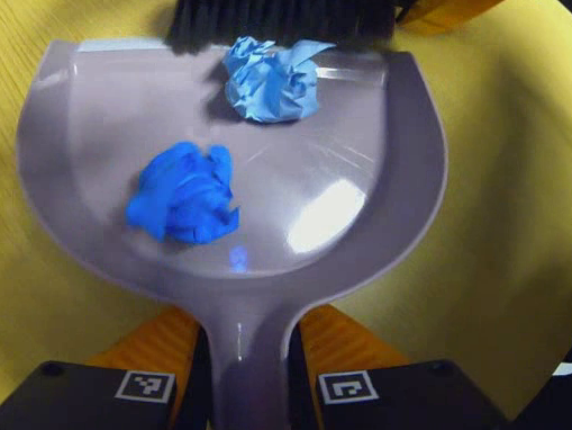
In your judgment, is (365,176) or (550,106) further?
(550,106)

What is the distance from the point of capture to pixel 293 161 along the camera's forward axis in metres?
0.181

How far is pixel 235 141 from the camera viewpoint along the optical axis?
17.6cm

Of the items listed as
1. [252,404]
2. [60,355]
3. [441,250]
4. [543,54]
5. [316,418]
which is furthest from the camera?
[543,54]

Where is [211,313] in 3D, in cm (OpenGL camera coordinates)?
(-2.7, -4.3, -12.9)

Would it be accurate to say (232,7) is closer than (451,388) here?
No

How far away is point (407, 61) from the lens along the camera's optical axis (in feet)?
0.580

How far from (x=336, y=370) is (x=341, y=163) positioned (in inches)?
4.84

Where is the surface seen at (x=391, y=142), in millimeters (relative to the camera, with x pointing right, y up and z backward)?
(59, 44, -188)

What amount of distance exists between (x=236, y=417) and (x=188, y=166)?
0.120 m

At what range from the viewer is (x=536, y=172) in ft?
0.790

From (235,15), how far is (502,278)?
0.259 meters

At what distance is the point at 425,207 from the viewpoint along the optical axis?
159 mm

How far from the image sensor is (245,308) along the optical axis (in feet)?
0.441

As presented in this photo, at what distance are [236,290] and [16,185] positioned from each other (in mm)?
140

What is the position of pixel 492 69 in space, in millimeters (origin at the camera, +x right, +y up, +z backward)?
(183, 132, -248)

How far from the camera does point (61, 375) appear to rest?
0.239 ft

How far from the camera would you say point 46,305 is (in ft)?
0.509

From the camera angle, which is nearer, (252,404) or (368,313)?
(252,404)

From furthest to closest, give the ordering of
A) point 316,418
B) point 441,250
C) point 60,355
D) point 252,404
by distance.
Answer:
point 441,250
point 60,355
point 252,404
point 316,418

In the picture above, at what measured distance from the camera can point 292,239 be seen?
0.579 ft

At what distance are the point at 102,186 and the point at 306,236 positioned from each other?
0.105 metres

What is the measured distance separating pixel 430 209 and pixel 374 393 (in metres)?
0.103
